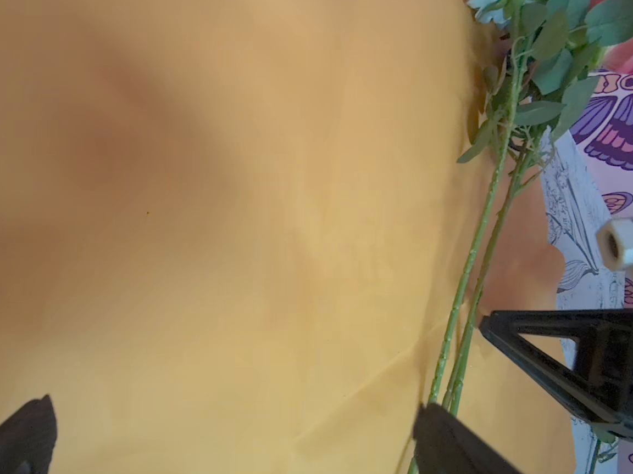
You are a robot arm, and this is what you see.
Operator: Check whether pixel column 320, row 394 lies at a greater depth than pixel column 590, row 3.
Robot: no
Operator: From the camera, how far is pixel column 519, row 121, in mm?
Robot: 364 mm
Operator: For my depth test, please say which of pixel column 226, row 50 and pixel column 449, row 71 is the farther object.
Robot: pixel column 449, row 71
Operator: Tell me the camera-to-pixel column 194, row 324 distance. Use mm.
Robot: 165 mm
